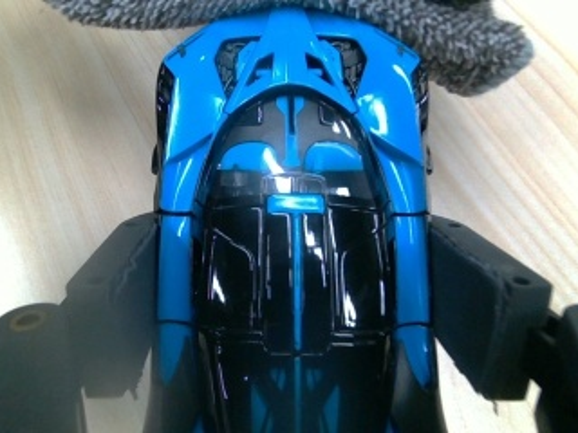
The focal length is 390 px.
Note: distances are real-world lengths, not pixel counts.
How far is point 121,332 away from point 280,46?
6.8 centimetres

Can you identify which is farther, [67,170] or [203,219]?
[67,170]

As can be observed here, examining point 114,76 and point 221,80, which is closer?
point 221,80

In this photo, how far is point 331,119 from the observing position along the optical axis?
85 millimetres

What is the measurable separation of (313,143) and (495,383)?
0.179 ft

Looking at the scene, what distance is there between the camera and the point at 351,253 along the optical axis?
0.079m

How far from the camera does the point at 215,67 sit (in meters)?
0.086

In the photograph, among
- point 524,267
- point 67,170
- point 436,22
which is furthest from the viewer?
point 67,170

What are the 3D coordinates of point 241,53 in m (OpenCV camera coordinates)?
(-0.011, -0.037, 0.089)

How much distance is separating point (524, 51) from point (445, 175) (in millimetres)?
60

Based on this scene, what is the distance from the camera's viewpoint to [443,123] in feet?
0.570

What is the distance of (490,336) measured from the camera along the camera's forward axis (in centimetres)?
6.9

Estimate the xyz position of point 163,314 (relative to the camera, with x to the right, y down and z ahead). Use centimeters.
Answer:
(-2.5, 2.0, 7.7)

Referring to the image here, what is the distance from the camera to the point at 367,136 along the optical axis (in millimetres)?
84

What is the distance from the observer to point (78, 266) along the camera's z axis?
0.481ft

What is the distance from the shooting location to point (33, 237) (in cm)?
15.0

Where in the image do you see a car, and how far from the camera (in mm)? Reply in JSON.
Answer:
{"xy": [295, 181], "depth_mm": 80}

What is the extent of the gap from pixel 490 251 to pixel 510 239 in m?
0.096
